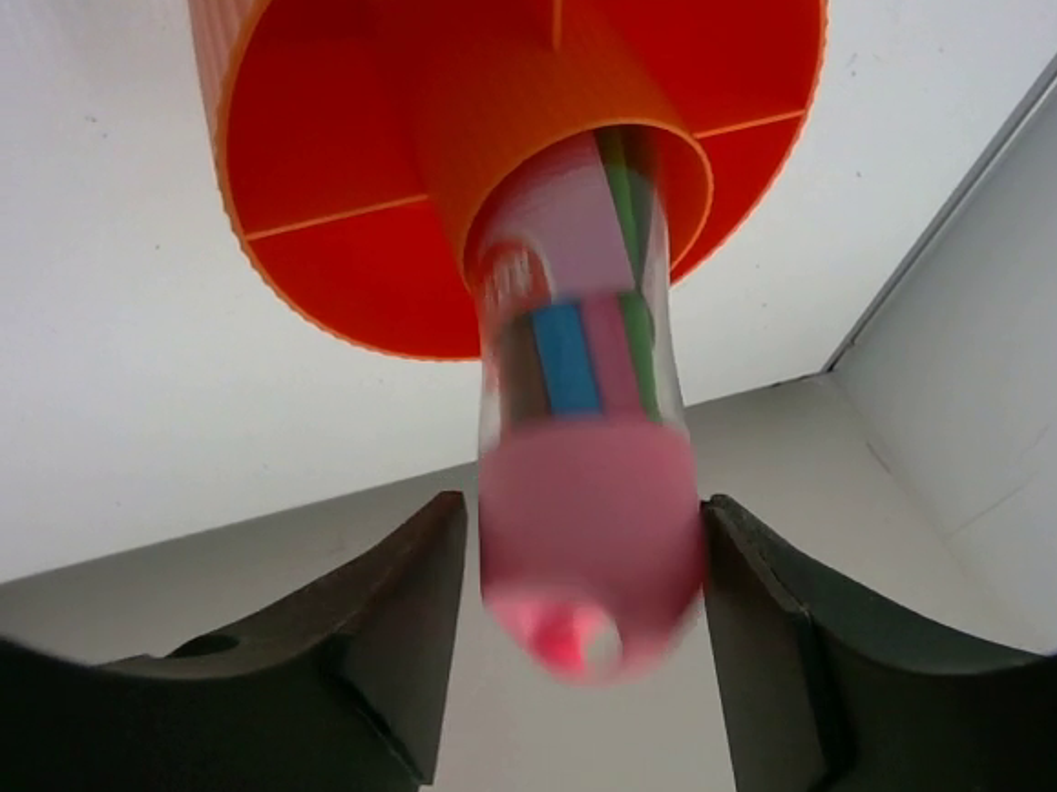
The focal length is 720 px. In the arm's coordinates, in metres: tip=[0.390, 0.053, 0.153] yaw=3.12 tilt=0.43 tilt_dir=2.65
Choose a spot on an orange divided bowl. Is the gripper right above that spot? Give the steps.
Orange divided bowl: at (380, 86)
Where the gripper would land: (376, 40)
Error right in the picture ≈ -0.007 m
Error up in the picture ≈ 0.019 m, after correcting for the viewing angle (in raw pixels, the point is below the landing spot)
Picture right, in the arm's axes = (cos(yaw), sin(yaw)) = (cos(3.12), sin(3.12)) = (-1.000, 0.022)
Picture up, in the arm's axes = (-sin(yaw), cos(yaw)) = (-0.022, -1.000)
Move = error right * picture right + error up * picture up = -0.007 * (-1.000, 0.022) + 0.019 * (-0.022, -1.000) = (0.007, -0.019) m
Goal = tip + move = (0.390, 0.053) + (0.007, -0.019) = (0.397, 0.034) m
Length of the move = sqrt(0.007^2 + (-0.019)^2) = 0.02025 m
Lined up (within 0.02 m)? 0.02025 >= 0.02, so no
